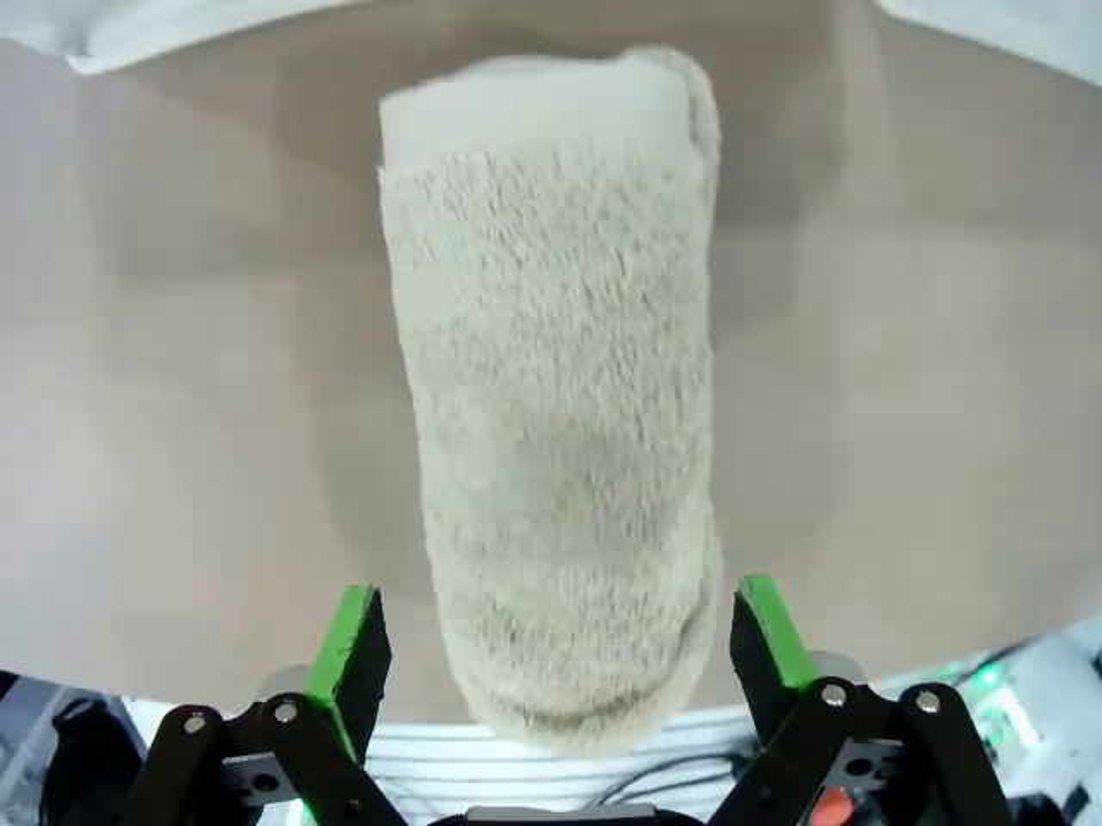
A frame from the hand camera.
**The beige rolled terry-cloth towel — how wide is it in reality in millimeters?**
80 mm

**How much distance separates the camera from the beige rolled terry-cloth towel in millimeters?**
152 mm

